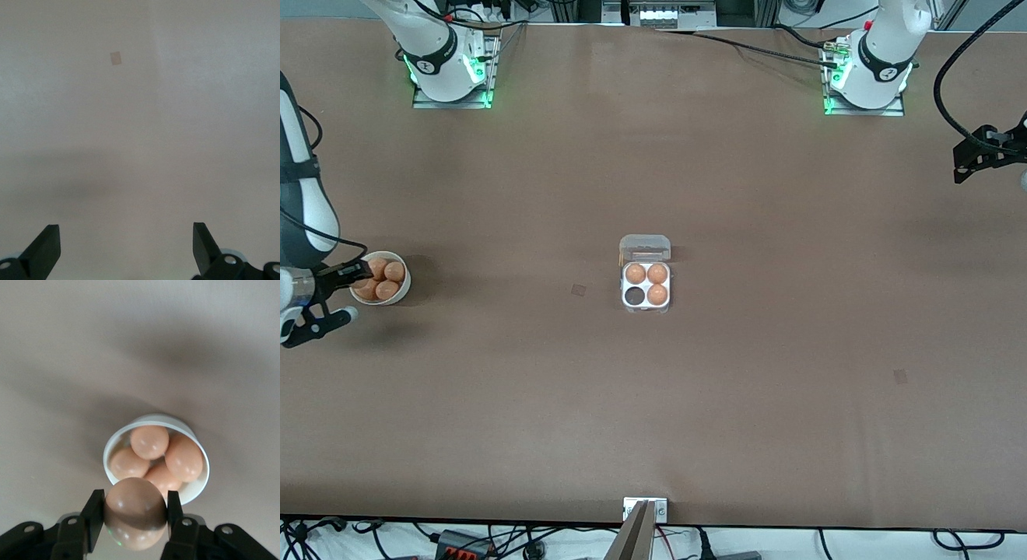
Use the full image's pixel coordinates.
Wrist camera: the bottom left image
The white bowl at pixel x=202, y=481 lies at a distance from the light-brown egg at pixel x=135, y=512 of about 13.6 cm.
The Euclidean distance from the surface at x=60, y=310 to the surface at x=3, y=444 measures 21.8 cm.
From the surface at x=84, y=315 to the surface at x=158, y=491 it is 19.1 cm.
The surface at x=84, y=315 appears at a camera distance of 23.6 cm.
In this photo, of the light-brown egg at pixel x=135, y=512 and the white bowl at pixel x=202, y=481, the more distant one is the white bowl.
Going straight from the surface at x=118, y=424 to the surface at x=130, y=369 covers 7.4 cm.
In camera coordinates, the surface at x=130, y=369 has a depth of 25.2 cm.
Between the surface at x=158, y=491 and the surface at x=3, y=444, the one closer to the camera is the surface at x=158, y=491.
